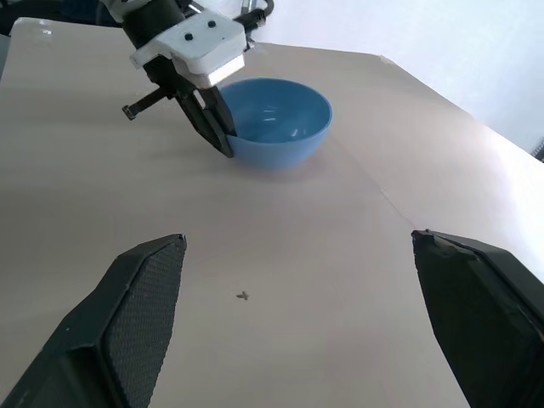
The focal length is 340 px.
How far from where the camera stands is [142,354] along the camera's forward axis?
0.228 ft

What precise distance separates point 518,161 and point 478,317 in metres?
0.63

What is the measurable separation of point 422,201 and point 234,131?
0.780ft

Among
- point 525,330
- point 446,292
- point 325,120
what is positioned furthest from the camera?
point 325,120

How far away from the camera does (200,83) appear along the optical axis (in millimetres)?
230

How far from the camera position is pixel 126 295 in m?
0.07

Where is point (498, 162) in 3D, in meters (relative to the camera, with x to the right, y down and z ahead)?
(0.377, -0.067, 0.540)

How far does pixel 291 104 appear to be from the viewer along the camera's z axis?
0.39 m

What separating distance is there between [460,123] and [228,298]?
0.60 meters

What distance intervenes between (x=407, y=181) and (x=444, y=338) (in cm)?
37.0

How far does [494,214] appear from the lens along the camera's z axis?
41.8 cm

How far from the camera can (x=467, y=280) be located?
72mm

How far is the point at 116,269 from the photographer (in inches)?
2.89

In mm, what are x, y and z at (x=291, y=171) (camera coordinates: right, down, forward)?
(26, -36, 367)

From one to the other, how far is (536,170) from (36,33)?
32.11 inches

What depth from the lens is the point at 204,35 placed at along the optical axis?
0.22 metres

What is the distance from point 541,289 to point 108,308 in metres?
0.08

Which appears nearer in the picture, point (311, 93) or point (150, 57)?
point (150, 57)

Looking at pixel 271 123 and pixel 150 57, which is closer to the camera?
pixel 150 57

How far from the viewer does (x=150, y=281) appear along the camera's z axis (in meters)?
0.07

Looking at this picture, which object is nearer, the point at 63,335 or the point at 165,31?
the point at 63,335

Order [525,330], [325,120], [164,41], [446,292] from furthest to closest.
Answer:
[325,120] → [164,41] → [446,292] → [525,330]

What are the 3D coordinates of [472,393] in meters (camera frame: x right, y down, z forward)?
(0.043, 0.040, 0.070)
